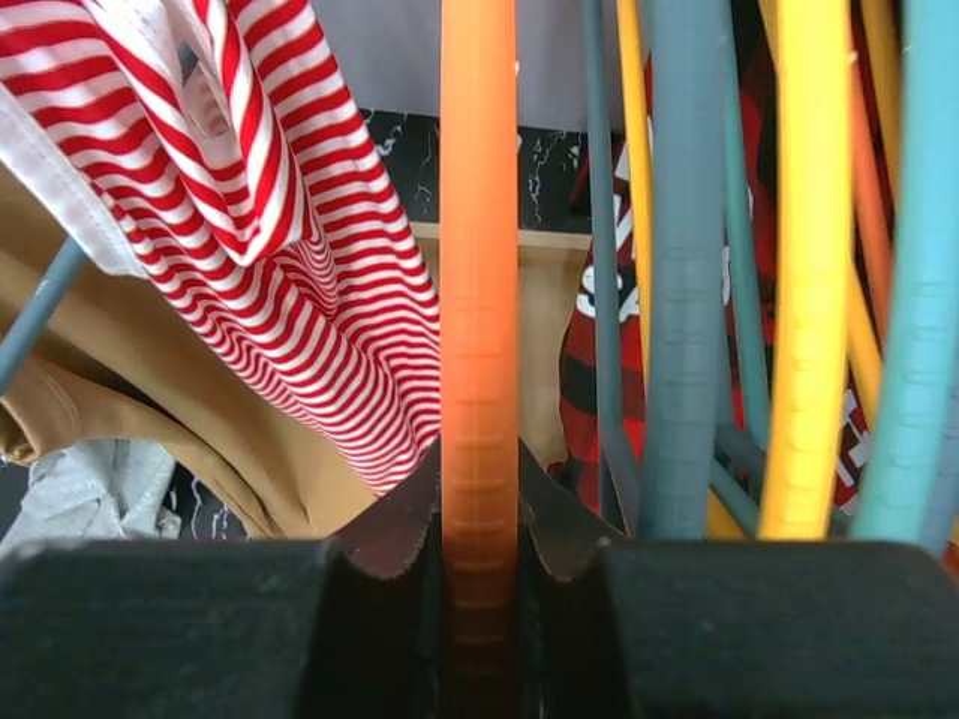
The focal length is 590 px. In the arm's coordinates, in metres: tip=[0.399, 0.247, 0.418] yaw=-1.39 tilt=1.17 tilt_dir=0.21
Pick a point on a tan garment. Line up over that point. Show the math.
Tan garment: pixel (114, 333)
Going straight down, the gripper lands at: (478, 442)
Gap right in the picture ≈ -0.170 m
Gap up in the picture ≈ 0.066 m
Picture right, in the arm's axes = (cos(yaw), sin(yaw)) = (cos(-1.39), sin(-1.39)) = (0.180, -0.984)
Picture up, in the arm's axes = (-sin(yaw), cos(yaw)) = (0.984, 0.180)
Move = gap right · picture right + gap up · picture up = -0.170 · (0.180, -0.984) + 0.066 · (0.984, 0.180) = (0.034, 0.179) m
Goal = tip + move = (0.399, 0.247) + (0.034, 0.179) = (0.433, 0.426) m
Distance to move = √(0.034² + 0.179²) = 0.182 m
Lined up before the move (within 0.02 m)? 0.182 ≥ 0.02, so no
